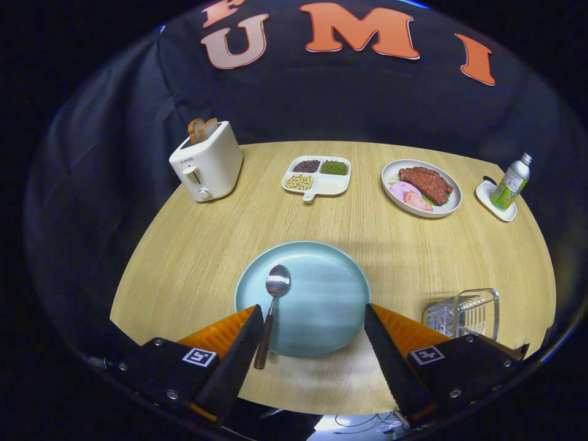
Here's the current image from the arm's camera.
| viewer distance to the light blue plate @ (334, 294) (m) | 0.277 |
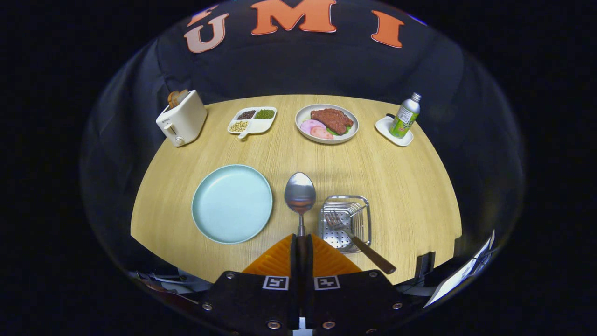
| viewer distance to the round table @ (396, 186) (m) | 0.337 |
